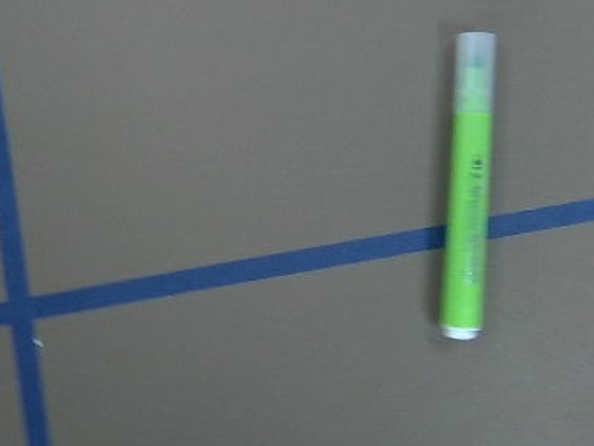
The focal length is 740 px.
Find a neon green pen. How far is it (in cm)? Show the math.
Position in the image: (476, 45)
Edge pixels: (460, 339), (477, 33)
Size in the image = √((477 - 460)² + (339 - 33)²) = 306 px
Physical size ≈ 13.6 cm
Depth = focal length · physical size / size in the image = 740 · 13.6 / 306 = 32.9 cm
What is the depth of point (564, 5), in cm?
34.1
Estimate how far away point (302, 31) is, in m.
0.33
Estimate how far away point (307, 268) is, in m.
0.33
